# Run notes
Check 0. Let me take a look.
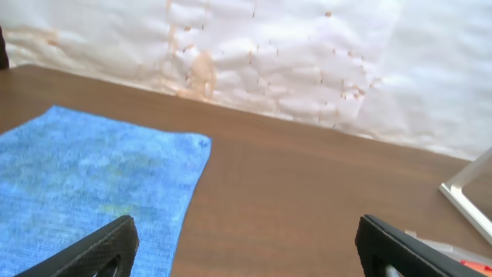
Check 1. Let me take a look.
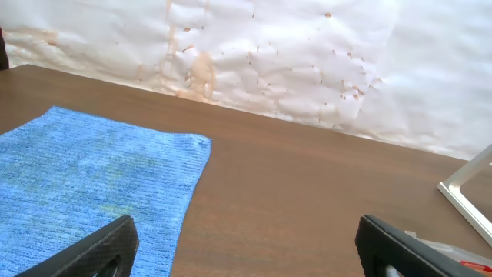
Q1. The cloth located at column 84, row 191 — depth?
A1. approx. 30.7 centimeters

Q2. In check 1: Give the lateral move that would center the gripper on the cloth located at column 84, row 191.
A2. left 20.4 centimeters

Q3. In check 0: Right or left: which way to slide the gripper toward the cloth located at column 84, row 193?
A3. left

